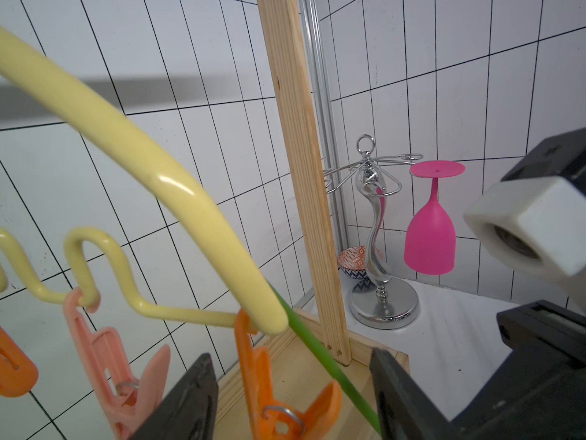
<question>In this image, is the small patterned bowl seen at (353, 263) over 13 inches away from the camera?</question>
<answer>Yes</answer>
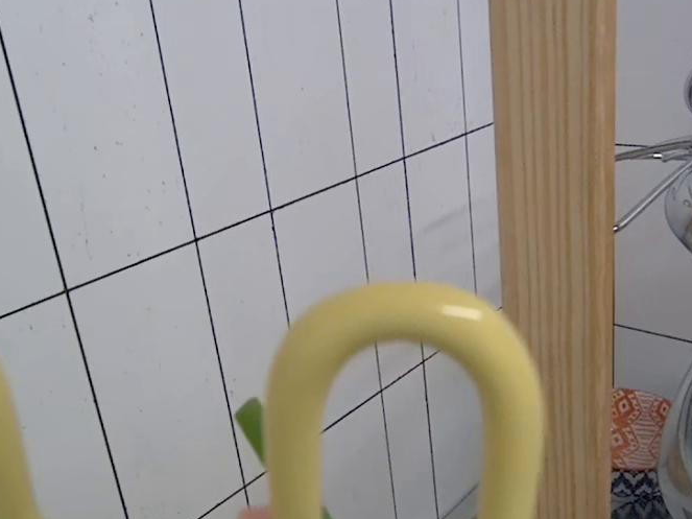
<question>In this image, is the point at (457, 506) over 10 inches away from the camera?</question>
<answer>Yes</answer>
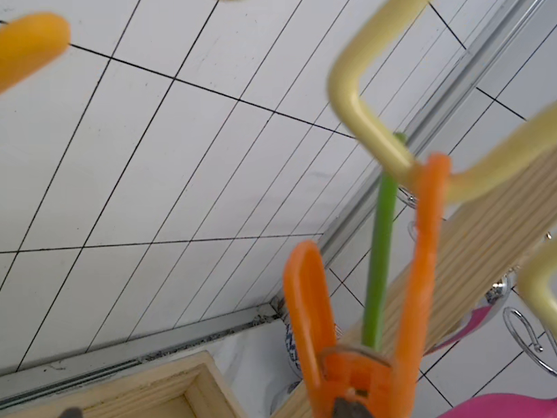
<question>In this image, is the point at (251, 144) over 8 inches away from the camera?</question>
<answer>Yes</answer>
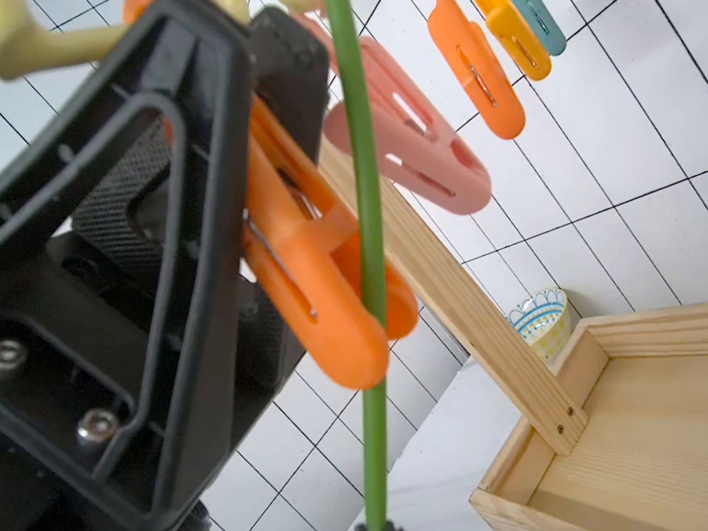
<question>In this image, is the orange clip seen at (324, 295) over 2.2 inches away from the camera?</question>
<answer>Yes</answer>
